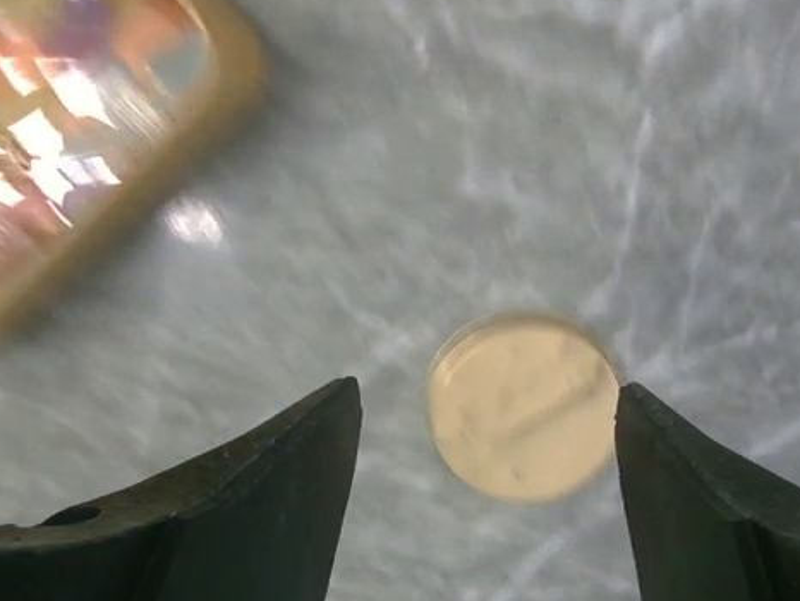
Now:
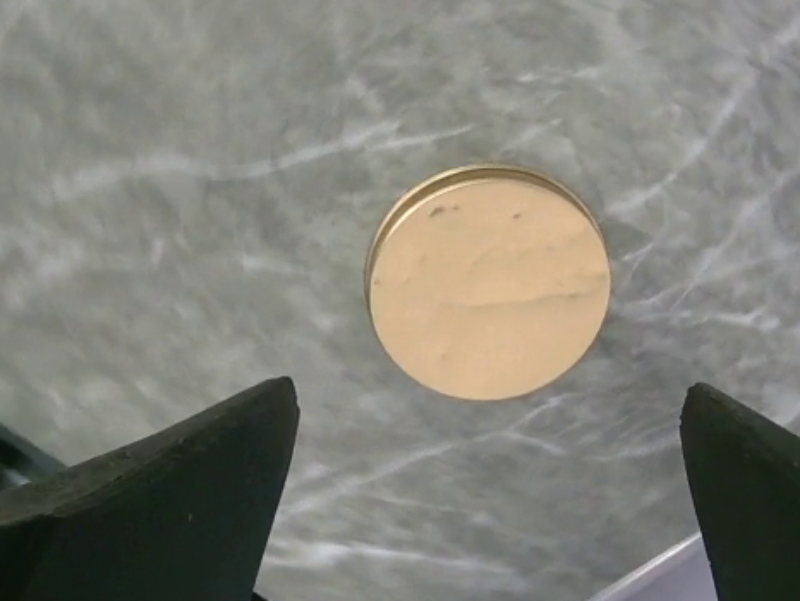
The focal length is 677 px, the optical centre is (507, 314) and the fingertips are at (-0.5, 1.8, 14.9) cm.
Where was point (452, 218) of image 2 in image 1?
[468, 375]
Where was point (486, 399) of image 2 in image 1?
[566, 491]
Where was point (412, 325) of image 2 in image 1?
[481, 461]
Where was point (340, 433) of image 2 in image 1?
[476, 560]
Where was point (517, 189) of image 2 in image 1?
[502, 333]
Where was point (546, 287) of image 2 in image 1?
[561, 390]
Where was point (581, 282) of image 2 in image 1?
[585, 374]
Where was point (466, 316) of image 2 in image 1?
[514, 438]
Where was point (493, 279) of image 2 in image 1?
[519, 402]
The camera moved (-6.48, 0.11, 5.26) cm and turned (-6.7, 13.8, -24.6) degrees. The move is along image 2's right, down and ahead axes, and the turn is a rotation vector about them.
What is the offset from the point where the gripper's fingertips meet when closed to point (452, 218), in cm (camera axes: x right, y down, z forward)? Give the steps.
In image 1: (468, 375)
Lens distortion: small
Without the rotation = (468, 375) rotated by (6.7, -13.8, 24.6) degrees = (298, 240)
Disparity in x = 298 − 452 = -154 px
Pixels from centre = 298 − 507 = -209 px
Depth = (focal length × move right − pixels from centre × move ahead) ÷ disparity = (677 × (-6.48) − (-209) × 5.26) ÷ (-154) = (-4386.96 − (-1099.34)) ÷ (-154) = -3287.62 ÷ (-154) = 21.3 cm
Right of the camera = (x − centre x) × depth ÷ focal length = (452 − 507) × 21.3 ÷ 677 = -1.7 cm
Down from the camera = (y − centre y) × depth ÷ focal length = (218 − 314) × 21.3 ÷ 677 = -3.0 cm
From the fingertips = (right, down, depth) − fingertips = (-1.7, -3.0, 21.3) − (-0.5, 1.8, 14.9) = (-1.2, -4.8, 6.4) cm
Between the fingers? no
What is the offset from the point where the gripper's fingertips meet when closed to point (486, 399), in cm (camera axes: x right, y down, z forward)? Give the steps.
In image 1: (566, 491)
Lens distortion: small
Without the rotation = (566, 491) rotated by (6.7, -13.8, 24.6) degrees = (345, 387)
Disparity in x = 345 − 486 = -141 px
Pixels from centre = 345 − 507 = -162 px
Depth = (focal length × move right − pixels from centre × move ahead) ÷ disparity = (677 × (-6.48) − (-162) × 5.26) ÷ (-141) = (-4386.96 − (-852.12)) ÷ (-141) = -3534.84 ÷ (-141) = 25.1 cm
Right of the camera = (x − centre x) × depth ÷ focal length = (486 − 507) × 25.1 ÷ 677 = -0.8 cm
Down from the camera = (y − centre y) × depth ÷ focal length = (399 − 314) × 25.1 ÷ 677 = 3.2 cm
From the fingertips = (right, down, depth) − fingertips = (-0.8, 3.2, 25.1) − (-0.5, 1.8, 14.9) = (-0.3, 1.4, 10.2) cm
Between the fingers? no
